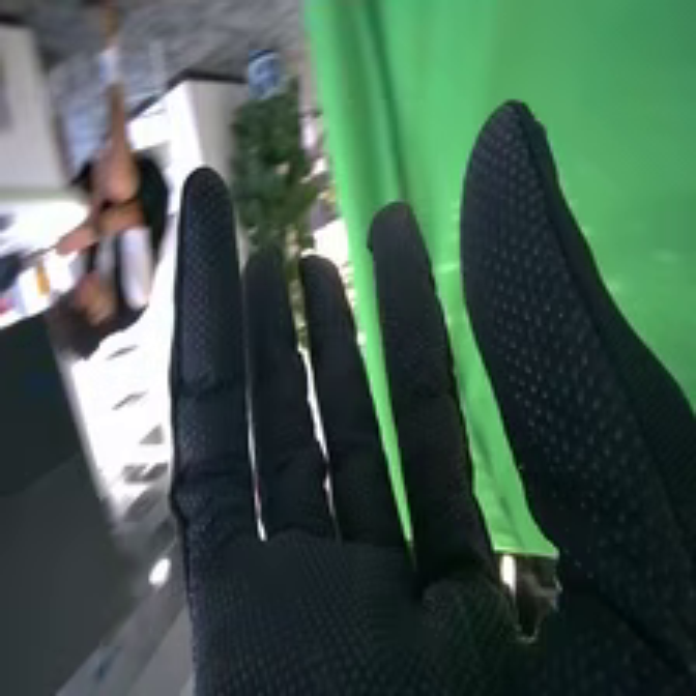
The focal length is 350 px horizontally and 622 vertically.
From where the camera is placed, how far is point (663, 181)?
94.3 cm

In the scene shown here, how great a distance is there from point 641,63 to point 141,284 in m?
2.203

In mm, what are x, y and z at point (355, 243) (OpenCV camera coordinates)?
(16, -221, 1356)

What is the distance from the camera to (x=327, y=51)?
125.6cm

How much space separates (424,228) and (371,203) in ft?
0.683

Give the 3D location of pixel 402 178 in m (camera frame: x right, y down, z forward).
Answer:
(0.186, -0.344, 1.283)

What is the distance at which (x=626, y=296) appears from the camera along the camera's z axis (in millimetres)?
1042

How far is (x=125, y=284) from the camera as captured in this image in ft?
6.326

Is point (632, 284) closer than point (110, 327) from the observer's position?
Yes

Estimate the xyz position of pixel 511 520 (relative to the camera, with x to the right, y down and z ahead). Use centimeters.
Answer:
(61.3, 37.8, 134.3)

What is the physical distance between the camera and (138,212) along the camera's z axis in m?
1.900

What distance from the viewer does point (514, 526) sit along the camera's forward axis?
4.402 feet

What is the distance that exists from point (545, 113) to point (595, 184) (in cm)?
18.7

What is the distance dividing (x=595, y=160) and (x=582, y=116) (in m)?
0.081

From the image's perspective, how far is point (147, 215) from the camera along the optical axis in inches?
76.91

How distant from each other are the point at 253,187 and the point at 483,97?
92.16 inches

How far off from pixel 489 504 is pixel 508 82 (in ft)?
2.815

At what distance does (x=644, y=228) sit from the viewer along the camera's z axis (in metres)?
0.987

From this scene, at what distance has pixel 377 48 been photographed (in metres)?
1.250

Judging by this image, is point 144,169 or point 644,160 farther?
point 144,169

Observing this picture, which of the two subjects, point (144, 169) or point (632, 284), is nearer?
point (632, 284)
